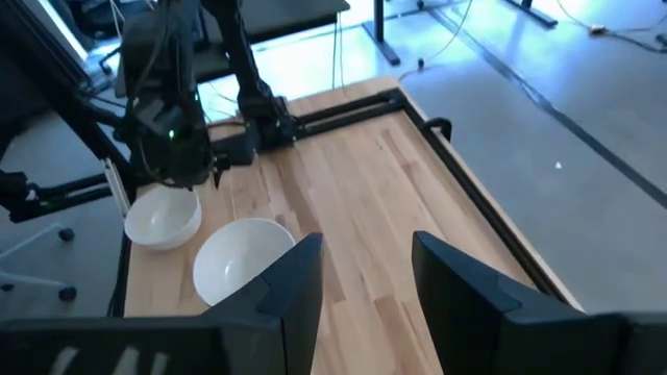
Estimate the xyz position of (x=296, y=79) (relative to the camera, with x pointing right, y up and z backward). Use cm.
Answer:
(-34.9, 87.6, -273.5)

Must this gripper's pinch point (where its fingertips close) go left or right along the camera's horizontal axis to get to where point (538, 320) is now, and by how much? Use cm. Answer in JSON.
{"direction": "right", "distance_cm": 2.0}

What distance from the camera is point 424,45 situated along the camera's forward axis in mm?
2885

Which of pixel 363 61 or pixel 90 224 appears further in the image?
pixel 363 61

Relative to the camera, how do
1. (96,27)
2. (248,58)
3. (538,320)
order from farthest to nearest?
(96,27), (248,58), (538,320)

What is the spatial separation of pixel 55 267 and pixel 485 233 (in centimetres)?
212.1

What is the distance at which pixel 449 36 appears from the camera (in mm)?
2931

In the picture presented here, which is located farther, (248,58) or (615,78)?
(615,78)

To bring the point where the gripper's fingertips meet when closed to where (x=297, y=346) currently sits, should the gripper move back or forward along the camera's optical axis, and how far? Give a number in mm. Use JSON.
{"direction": "back", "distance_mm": 39}

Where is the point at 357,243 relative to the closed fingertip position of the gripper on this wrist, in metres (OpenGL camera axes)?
(0.026, -0.093, -0.578)

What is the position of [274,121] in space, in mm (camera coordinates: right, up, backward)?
(-165, 169, -860)

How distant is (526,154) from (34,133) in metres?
3.526

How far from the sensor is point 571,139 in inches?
78.79

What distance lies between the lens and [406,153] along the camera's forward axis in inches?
32.92

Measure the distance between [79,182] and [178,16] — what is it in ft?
2.091

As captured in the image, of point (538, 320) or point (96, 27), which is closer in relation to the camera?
point (538, 320)

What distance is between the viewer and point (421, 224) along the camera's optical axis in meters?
0.702

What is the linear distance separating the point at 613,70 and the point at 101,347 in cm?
317.8

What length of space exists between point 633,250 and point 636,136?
0.833 meters

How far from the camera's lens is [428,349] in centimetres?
54.7

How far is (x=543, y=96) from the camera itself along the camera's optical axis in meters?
2.284

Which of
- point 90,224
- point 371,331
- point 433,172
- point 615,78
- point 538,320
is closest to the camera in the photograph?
point 538,320

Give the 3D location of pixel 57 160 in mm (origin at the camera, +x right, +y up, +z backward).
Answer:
(-1986, 193, -2367)

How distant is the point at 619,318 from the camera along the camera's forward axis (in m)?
0.037

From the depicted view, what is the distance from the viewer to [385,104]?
3.130 feet

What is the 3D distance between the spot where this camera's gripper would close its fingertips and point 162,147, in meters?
0.423

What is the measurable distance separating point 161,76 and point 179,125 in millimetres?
66
